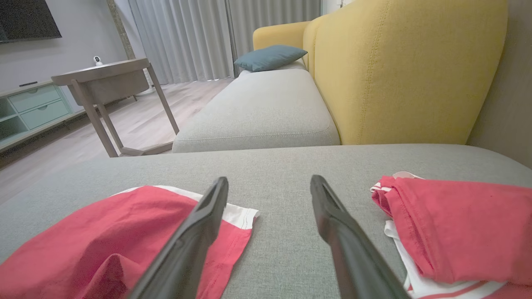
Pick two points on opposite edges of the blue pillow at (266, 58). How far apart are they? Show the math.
Physical size ~ 52.0 cm
Edges: (240, 66), (301, 49)
Size in the image = sqrt((301 - 240)**2 + (66 - 49)**2) = 63 px
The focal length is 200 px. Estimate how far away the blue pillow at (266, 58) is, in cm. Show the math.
Distance = focal length * physical size / size in the image = 200 * 52.0 / 63 = 165.1 cm
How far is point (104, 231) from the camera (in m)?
0.18
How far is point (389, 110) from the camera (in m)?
0.49
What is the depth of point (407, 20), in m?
0.40
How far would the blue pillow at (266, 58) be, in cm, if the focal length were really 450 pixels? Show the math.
Distance = focal length * physical size / size in the image = 450 * 52.0 / 63 = 371.4 cm
